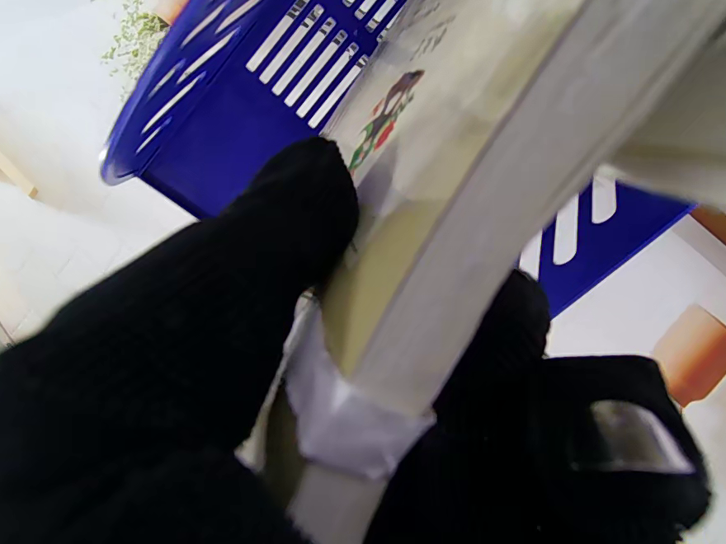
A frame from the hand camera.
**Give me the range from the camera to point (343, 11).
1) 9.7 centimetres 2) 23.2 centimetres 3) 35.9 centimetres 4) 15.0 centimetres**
2)

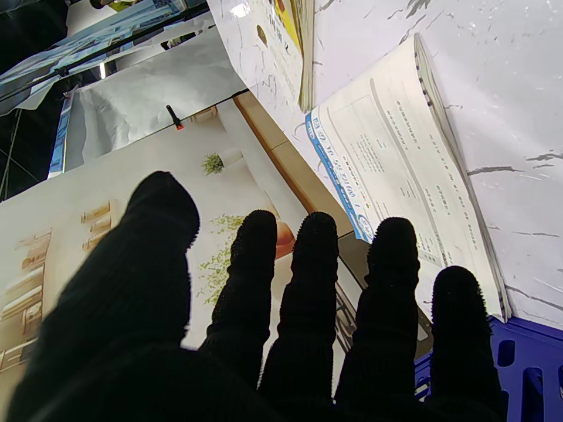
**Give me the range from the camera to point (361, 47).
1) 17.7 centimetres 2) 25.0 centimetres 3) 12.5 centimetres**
2)

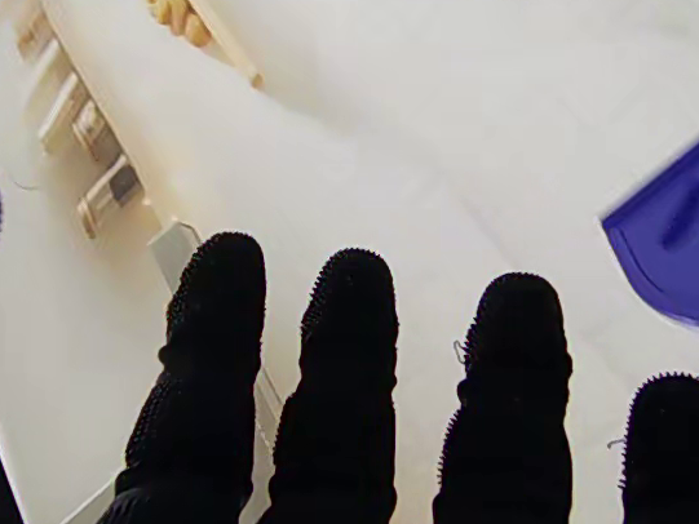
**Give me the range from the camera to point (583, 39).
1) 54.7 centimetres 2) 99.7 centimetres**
1)

